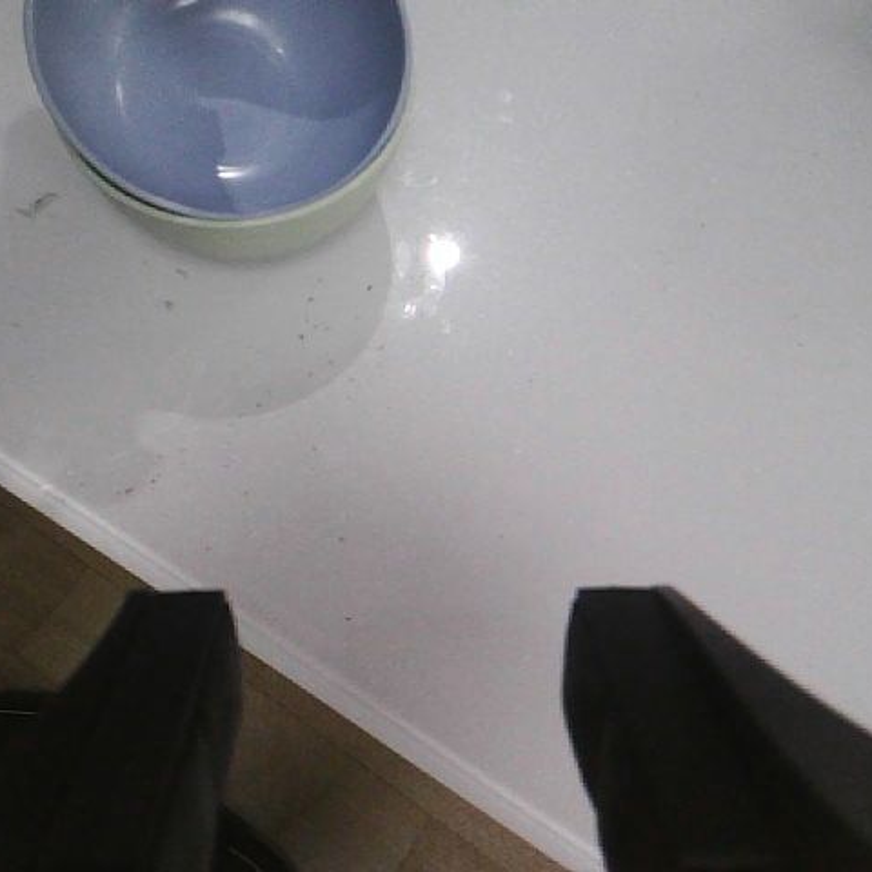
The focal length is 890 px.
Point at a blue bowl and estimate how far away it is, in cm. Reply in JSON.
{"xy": [224, 109], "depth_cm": 38.2}
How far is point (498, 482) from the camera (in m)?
0.337
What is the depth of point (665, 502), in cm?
33.7
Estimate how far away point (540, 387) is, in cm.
35.3
